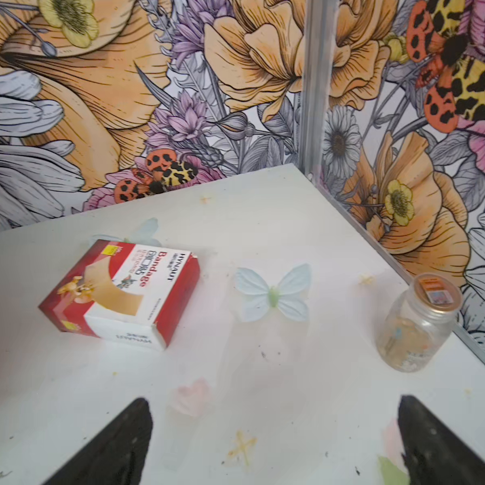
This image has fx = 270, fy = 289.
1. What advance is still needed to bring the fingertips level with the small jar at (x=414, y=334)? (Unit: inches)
approx. 4.9 in
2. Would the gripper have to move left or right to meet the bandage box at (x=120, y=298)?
left
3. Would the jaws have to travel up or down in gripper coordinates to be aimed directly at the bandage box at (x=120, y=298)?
down
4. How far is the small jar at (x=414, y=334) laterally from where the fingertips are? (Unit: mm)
right 123 mm
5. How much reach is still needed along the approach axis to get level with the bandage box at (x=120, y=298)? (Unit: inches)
approx. 6.9 in
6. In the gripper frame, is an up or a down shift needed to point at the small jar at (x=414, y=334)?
down
